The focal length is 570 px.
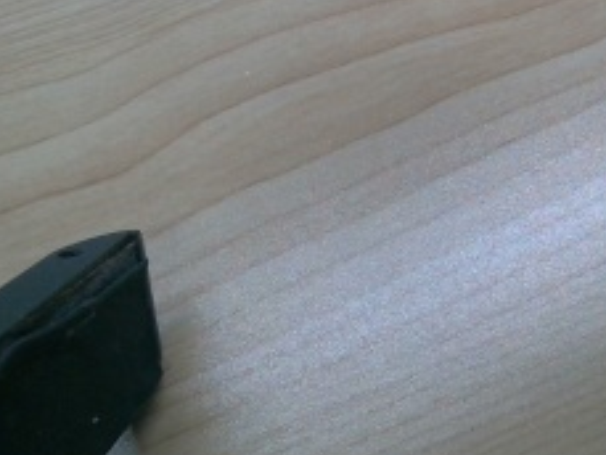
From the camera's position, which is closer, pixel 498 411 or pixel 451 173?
pixel 498 411

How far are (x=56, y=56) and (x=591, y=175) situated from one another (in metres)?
0.12

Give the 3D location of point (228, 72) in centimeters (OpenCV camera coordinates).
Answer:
(-1.5, -3.3, 12.8)

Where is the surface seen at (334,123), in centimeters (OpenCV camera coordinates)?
(0.7, -2.1, 12.0)

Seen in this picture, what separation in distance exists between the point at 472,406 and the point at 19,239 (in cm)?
8.8

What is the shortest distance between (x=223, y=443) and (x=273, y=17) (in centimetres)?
9.1

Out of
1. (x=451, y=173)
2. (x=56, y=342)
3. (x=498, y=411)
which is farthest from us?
(x=451, y=173)

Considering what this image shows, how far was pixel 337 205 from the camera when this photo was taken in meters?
0.11

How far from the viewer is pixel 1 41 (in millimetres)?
137

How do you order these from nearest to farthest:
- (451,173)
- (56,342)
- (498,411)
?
(56,342) → (498,411) → (451,173)

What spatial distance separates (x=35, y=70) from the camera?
0.13 m

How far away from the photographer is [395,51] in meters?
0.13

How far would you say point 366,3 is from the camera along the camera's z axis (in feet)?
0.43

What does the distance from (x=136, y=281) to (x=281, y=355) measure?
0.03 meters

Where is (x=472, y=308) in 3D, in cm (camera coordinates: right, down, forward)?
(3.1, 1.5, 10.0)

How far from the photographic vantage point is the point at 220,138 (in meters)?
0.12

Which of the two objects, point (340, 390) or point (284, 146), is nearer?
point (340, 390)

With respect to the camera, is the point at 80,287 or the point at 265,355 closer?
the point at 80,287

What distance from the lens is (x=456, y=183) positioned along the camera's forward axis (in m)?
0.11

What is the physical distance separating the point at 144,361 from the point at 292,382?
2.5cm

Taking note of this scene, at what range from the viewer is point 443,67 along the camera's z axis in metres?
0.12

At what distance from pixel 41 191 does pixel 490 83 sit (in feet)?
0.30

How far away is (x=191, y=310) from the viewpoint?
0.11 m
